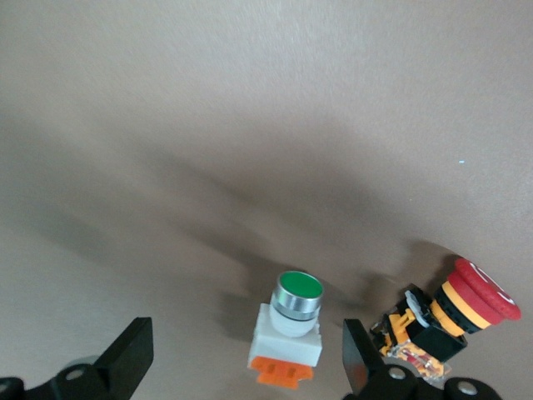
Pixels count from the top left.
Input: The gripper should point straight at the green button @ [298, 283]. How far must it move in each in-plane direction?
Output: 2.7 centimetres to the right / 1.5 centimetres up
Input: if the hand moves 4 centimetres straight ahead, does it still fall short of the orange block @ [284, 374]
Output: no
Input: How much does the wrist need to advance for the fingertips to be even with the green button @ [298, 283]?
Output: roughly 2.2 centimetres
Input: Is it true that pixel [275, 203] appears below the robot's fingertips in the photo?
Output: no
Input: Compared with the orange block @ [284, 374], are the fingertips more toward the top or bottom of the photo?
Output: top
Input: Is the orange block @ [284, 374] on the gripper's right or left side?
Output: right
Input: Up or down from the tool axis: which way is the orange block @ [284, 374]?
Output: down
